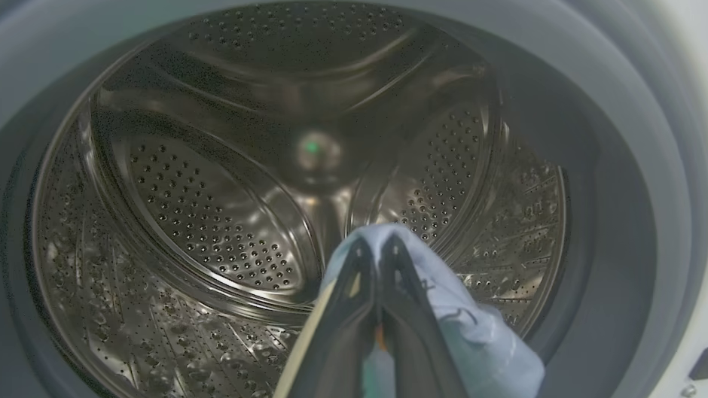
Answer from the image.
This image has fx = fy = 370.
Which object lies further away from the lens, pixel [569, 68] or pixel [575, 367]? pixel [575, 367]
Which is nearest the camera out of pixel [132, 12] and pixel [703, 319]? pixel [132, 12]
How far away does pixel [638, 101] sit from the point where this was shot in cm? ~11 cm
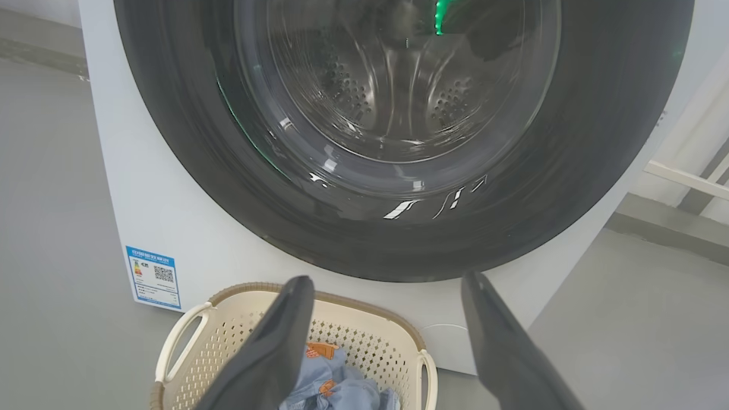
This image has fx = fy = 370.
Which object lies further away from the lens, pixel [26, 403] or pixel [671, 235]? pixel [671, 235]
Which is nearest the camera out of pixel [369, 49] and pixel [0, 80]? pixel [369, 49]
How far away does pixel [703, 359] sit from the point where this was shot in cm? ~77 cm
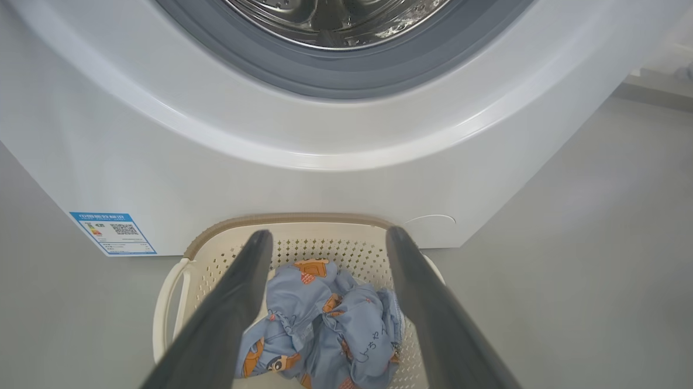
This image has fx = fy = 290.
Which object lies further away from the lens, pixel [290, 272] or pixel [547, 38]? pixel [290, 272]
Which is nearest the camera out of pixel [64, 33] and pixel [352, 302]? pixel [64, 33]
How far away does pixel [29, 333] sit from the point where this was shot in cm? ~34 cm
